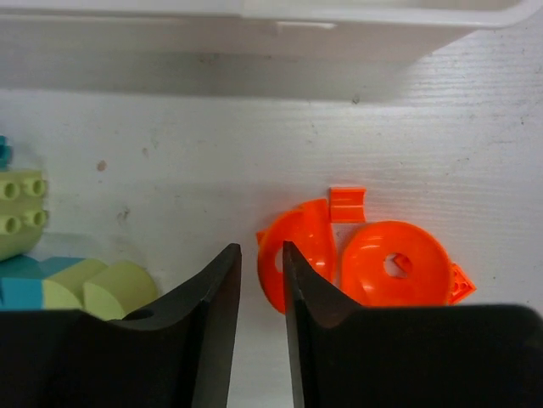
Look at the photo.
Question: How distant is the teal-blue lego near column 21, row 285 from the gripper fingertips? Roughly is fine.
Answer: The Euclidean distance from the gripper fingertips to the teal-blue lego near column 21, row 285 is 0.11 m.

